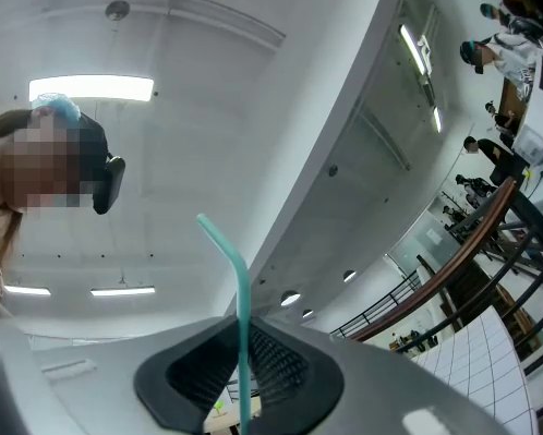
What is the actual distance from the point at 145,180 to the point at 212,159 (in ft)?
3.626

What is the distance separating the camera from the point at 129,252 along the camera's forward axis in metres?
2.556

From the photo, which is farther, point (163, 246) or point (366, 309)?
point (366, 309)

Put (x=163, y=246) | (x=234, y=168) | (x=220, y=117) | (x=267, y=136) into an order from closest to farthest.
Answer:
(x=267, y=136), (x=220, y=117), (x=234, y=168), (x=163, y=246)

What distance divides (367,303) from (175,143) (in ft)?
24.138

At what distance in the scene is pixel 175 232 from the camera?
290.3cm

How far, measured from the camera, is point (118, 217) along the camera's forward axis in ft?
6.984

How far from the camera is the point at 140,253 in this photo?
8.877ft

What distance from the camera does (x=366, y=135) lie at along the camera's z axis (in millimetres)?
3302

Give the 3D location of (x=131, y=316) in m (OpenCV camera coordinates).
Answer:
(-3.078, 2.175, 2.454)

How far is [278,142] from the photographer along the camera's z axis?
168.2 centimetres

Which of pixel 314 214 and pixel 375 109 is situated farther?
pixel 314 214

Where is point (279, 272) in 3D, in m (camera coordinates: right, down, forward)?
(0.285, 1.702, 5.014)

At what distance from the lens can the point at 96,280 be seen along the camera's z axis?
2299 mm

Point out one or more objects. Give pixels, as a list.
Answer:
- straw (242, 293)

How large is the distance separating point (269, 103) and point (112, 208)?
286.8cm

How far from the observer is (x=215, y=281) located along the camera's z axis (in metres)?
3.126

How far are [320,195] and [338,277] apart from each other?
4.092m
